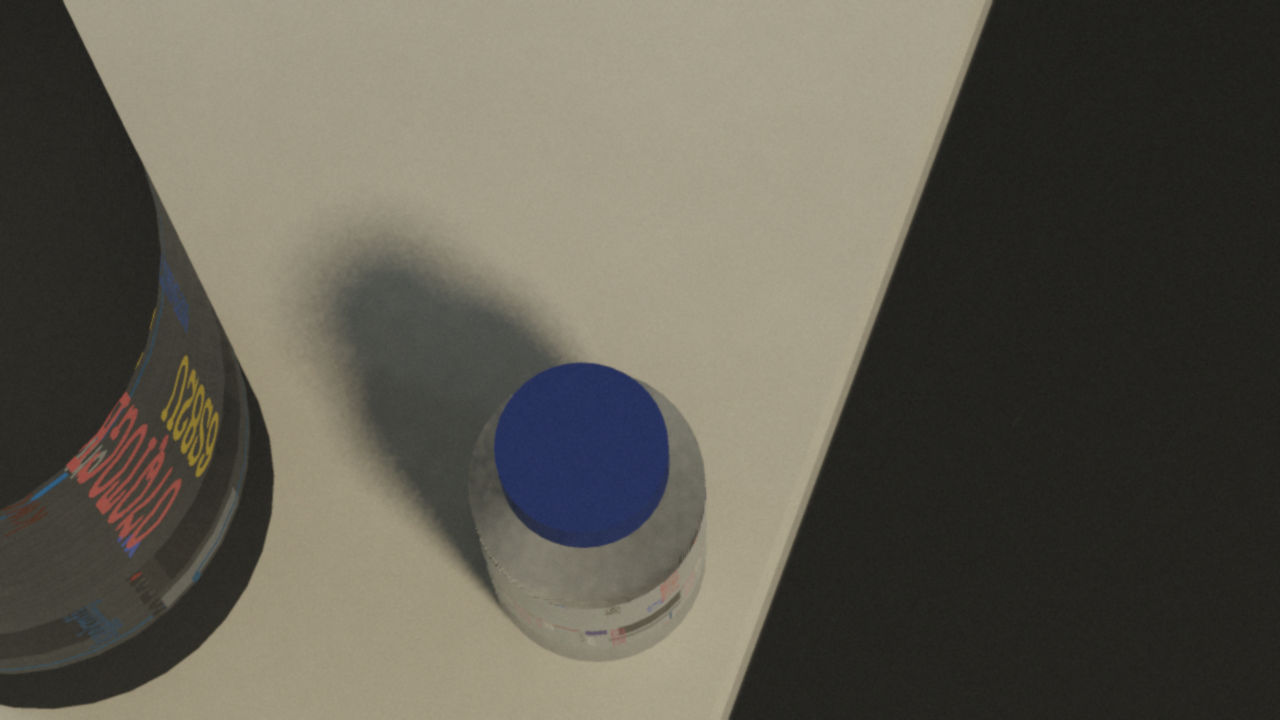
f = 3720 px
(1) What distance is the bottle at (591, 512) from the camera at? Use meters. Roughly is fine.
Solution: around 0.63 metres
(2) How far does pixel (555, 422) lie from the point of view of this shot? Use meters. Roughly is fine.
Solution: around 0.64 metres
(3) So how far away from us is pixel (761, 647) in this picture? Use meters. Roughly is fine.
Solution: around 1.53 metres
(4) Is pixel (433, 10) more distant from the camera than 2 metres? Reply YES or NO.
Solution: NO
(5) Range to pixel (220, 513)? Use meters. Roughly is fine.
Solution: around 0.68 metres
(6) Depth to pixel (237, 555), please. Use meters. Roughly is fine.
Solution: around 0.70 metres
